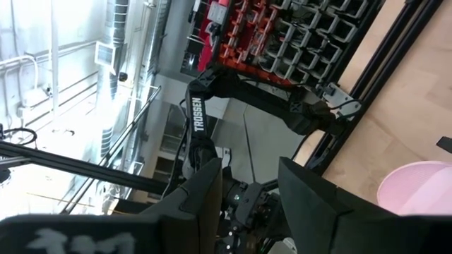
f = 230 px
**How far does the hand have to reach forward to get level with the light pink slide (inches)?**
4.9 inches.

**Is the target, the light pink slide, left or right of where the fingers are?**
Right.

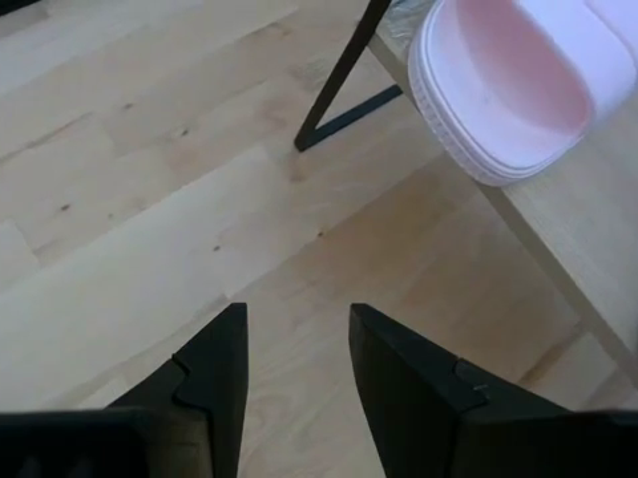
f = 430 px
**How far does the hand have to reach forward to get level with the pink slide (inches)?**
4.5 inches.

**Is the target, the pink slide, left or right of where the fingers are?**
Right.

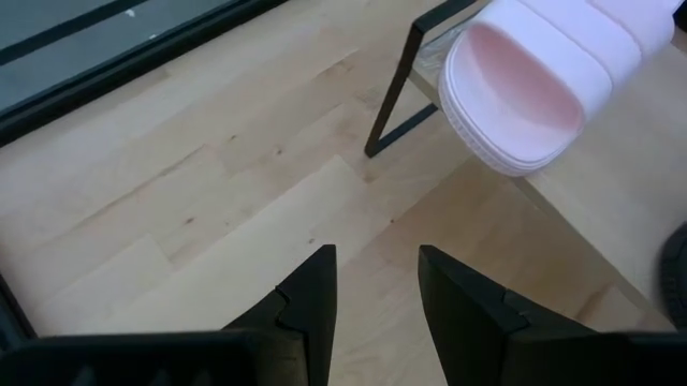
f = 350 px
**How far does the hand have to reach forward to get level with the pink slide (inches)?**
4.5 inches.

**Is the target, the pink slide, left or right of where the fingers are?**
Right.

